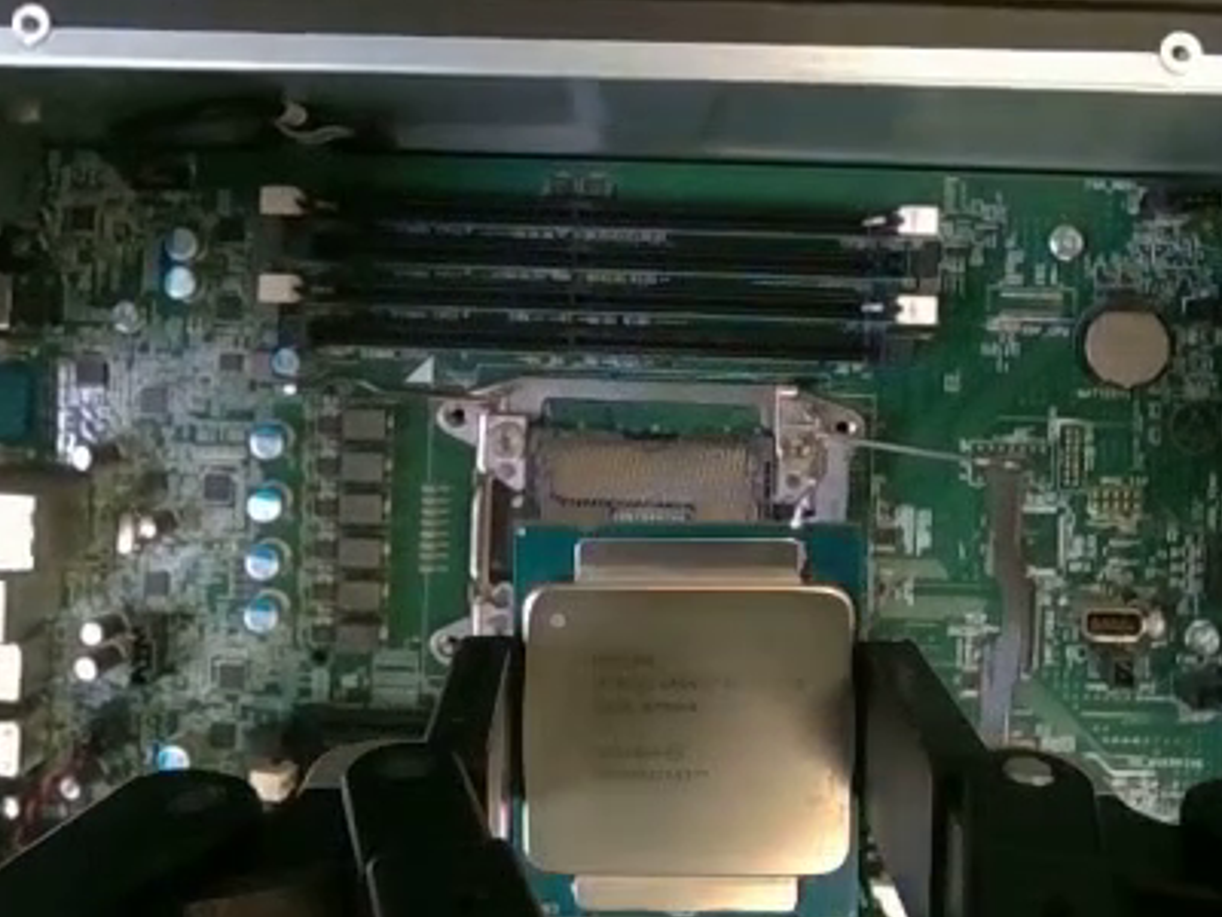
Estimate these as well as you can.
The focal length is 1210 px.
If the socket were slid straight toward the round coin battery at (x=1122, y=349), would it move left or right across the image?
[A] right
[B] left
[A] right
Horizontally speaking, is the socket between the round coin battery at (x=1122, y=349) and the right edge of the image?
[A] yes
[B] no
[B] no
